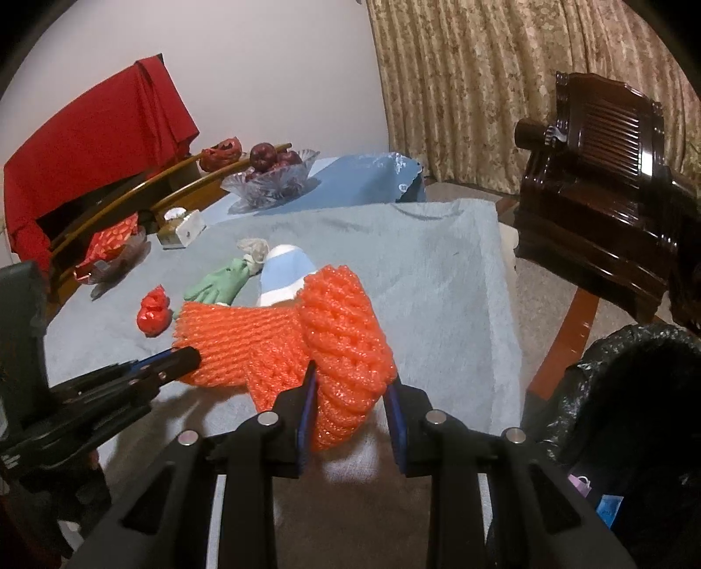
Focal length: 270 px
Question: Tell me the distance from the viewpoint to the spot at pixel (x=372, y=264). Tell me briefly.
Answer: I'd estimate 311 mm.

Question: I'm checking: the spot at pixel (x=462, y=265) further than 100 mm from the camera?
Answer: Yes

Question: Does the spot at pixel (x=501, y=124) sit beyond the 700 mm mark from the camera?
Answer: Yes

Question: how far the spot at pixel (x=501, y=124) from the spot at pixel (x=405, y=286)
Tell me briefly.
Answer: I'd say 1950 mm.

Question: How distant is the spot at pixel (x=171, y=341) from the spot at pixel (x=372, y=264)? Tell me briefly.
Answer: roughly 272 mm

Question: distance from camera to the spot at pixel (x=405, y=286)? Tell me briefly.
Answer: The camera is 269 mm from the spot at pixel (x=405, y=286).

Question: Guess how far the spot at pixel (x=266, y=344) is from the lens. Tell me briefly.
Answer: Maybe 151 mm.

